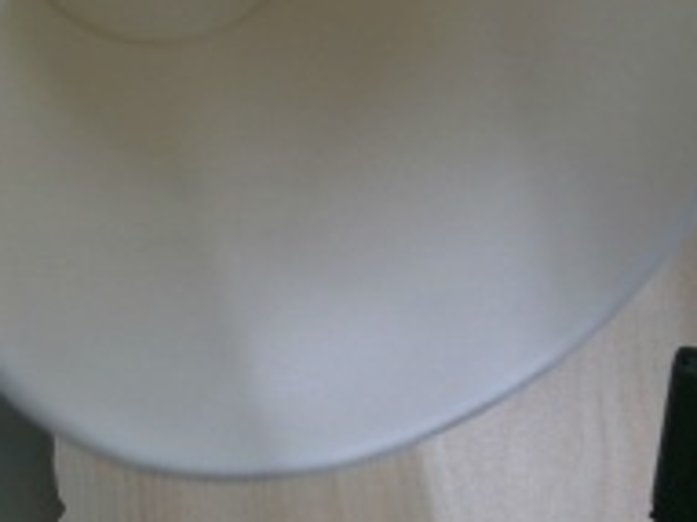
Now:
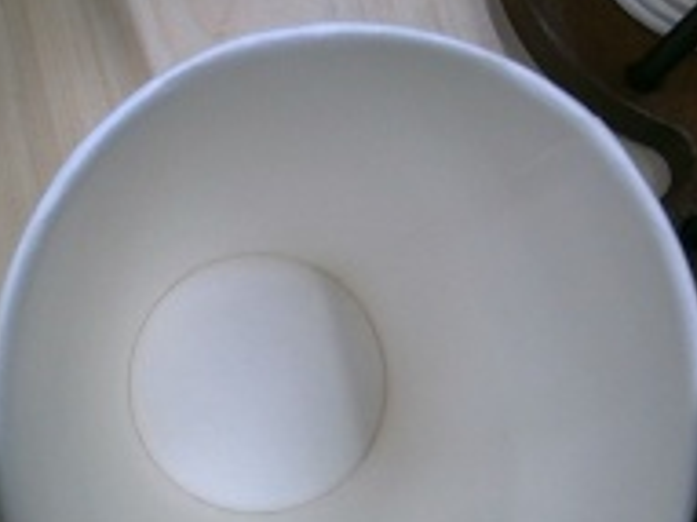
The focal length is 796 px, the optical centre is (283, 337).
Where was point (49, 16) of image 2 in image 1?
out of view
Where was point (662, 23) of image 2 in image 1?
out of view
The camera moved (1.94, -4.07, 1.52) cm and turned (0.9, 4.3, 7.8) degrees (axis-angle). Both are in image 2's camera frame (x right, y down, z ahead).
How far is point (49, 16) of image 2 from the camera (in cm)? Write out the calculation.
Match in image 1: out of view, so can't triangulate
Depth by eye ≈ 18.7 cm
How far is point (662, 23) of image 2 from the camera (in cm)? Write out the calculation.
Match in image 1: out of view, so can't triangulate
Depth by eye ≈ 17.7 cm
